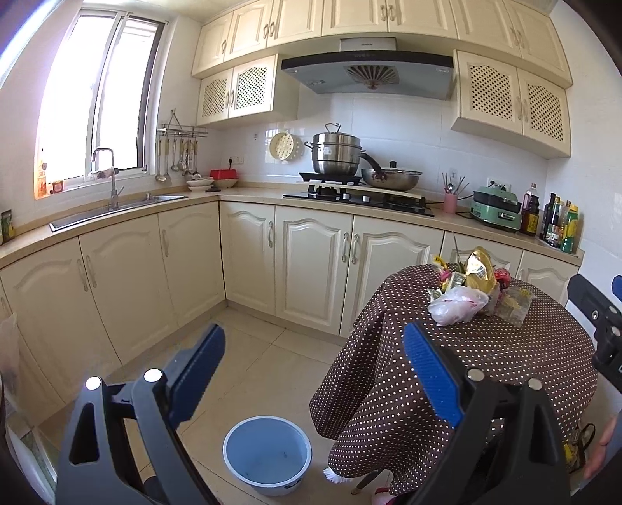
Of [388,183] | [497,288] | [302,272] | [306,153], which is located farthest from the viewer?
[306,153]

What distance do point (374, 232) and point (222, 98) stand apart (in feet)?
4.818

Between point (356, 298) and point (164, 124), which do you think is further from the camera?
point (164, 124)

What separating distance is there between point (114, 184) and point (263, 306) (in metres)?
1.202

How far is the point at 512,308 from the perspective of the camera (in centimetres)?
36.7

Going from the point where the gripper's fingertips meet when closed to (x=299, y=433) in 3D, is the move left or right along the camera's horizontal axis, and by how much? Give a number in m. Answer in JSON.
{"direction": "left", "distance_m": 0.040}

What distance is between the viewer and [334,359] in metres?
1.205

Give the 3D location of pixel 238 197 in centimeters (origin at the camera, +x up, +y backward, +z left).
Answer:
(34.3, -125.6, 41.3)

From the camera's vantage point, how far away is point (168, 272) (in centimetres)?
107.3

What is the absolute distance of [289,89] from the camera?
135.8cm

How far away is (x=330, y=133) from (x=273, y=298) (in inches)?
39.20

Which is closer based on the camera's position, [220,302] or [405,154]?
[405,154]

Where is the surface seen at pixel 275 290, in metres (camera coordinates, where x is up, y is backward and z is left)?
(-0.178, -1.353, 0.214)

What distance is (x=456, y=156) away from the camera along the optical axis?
3.927 ft

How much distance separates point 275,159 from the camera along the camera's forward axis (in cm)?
167.2

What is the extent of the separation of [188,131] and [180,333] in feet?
4.855

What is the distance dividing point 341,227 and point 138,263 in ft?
3.165

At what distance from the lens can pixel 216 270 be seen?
143.0 centimetres

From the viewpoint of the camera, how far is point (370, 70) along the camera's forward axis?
0.974 metres

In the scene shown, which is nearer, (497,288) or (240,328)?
(497,288)

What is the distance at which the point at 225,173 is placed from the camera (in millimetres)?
1753

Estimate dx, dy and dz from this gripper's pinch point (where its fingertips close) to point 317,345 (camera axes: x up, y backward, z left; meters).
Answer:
(-0.459, -1.179, -0.024)

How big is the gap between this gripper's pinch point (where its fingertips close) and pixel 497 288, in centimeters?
42.1

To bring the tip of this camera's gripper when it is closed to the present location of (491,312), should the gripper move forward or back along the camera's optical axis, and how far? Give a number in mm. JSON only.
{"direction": "forward", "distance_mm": 241}

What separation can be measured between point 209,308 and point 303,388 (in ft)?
2.632

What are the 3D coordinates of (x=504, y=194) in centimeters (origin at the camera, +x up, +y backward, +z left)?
(30.5, -83.1, -89.8)

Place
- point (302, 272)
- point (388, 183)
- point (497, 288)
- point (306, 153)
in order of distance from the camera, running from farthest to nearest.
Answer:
point (306, 153) > point (302, 272) > point (388, 183) > point (497, 288)
